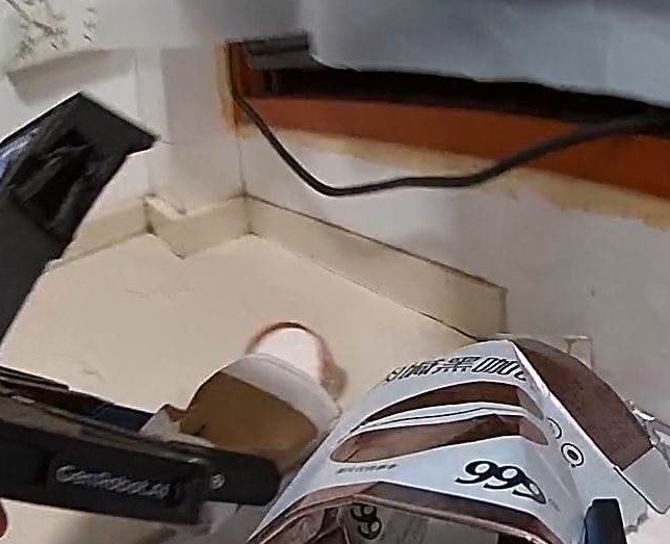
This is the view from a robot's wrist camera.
how far is it the silver drink pouch @ (445, 484) to the surface at (128, 253)
(in cm)
Answer: 66.5 cm
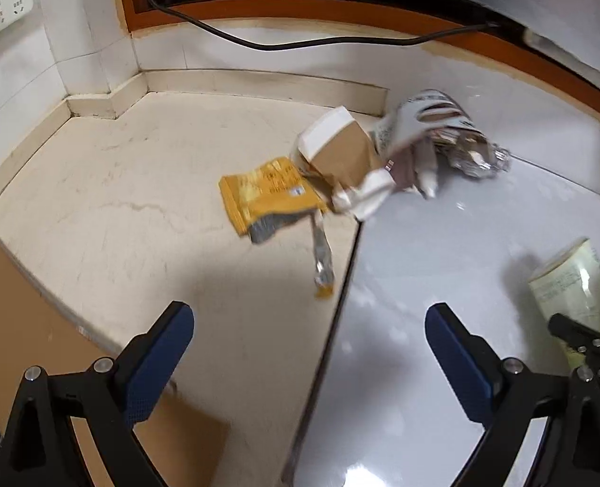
how far is it the cream desk @ (105, 204) to the surface at (217, 82)
(in cm)
Answer: 23.9 cm
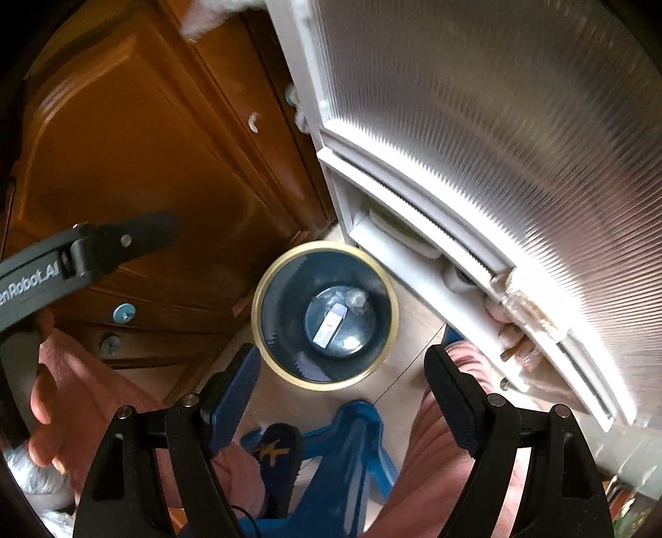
how far is it the white rectangular packet @ (329, 324) to the surface at (284, 333)
(in cm)
Answer: 13.2 cm
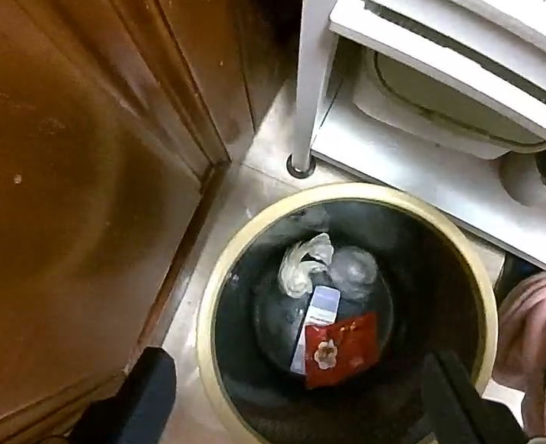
how far is it the trash bin @ (230, 407) to the surface at (513, 339)
(in cm)
Answer: 34.0 cm
